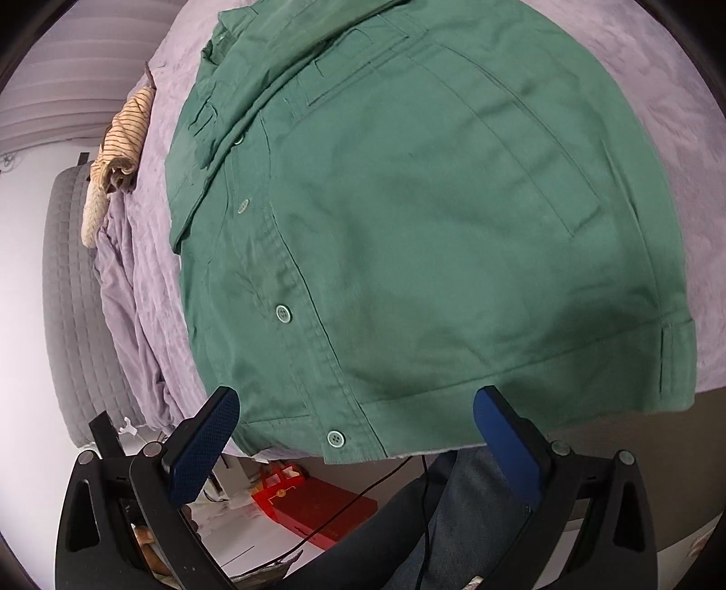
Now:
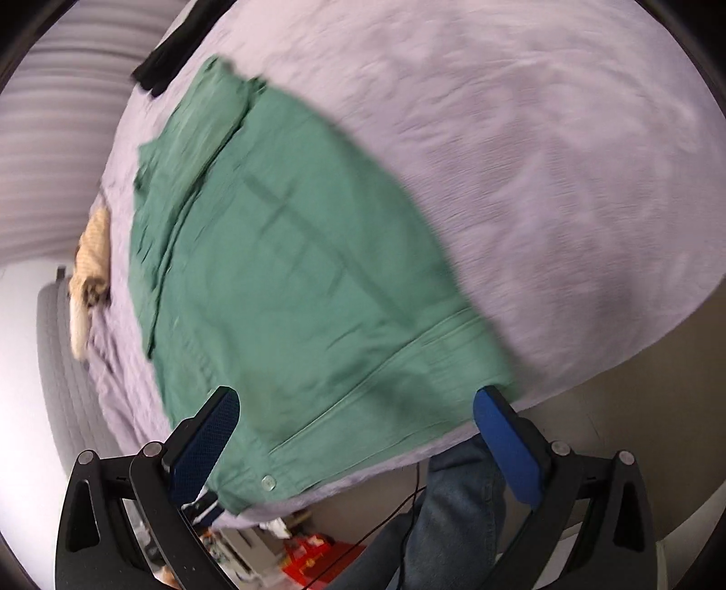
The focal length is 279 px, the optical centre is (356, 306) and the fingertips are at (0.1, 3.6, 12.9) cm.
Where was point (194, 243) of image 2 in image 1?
[302, 110]
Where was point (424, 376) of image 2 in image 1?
[652, 361]
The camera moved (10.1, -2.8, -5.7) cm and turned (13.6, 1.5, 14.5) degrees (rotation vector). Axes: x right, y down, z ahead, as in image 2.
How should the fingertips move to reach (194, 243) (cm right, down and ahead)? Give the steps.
Match in image 1: (302, 110)
Lens distortion: too large to triangulate
Estimated depth ≈ 26.5 cm
Right of the camera ≈ -17.8 cm
Down from the camera ≈ -7.0 cm
Offset = (right, down, depth) − fingertips = (-17.8, -7.0, 26.5) − (0.1, 3.6, 12.9) = (-17.9, -10.6, 13.6) cm
Between the fingers? no
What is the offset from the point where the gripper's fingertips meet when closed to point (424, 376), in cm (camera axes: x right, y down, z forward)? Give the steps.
Match in image 1: (652, 361)
Lens distortion: too large to triangulate
Estimated depth ≈ 13.1 cm
Right of the camera ≈ 3.4 cm
Down from the camera ≈ 3.4 cm
Offset = (right, down, depth) − fingertips = (3.4, 3.4, 13.1) − (0.1, 3.6, 12.9) = (3.3, -0.2, 0.2) cm
Between the fingers? maybe
